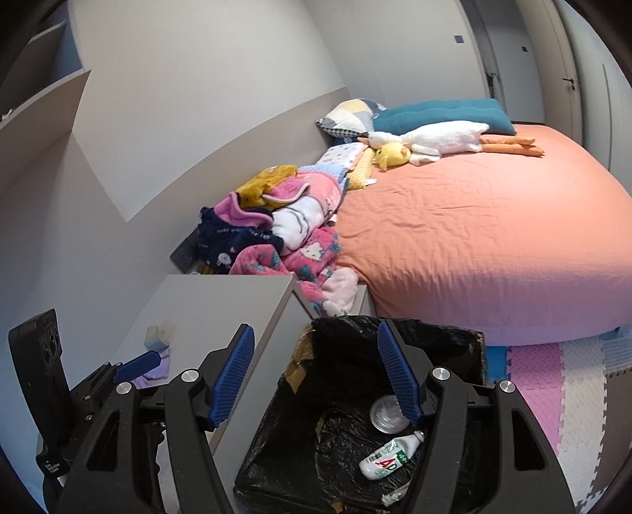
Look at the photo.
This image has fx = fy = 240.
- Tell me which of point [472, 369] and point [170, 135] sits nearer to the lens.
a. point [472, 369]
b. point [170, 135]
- a
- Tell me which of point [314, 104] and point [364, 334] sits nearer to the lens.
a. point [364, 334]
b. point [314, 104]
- a
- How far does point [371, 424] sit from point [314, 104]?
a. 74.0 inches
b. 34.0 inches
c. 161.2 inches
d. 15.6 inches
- a
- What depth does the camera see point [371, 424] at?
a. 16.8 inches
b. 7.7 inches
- a
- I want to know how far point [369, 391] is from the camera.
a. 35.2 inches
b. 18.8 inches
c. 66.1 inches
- b
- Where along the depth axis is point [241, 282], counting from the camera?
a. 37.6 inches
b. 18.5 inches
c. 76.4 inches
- b
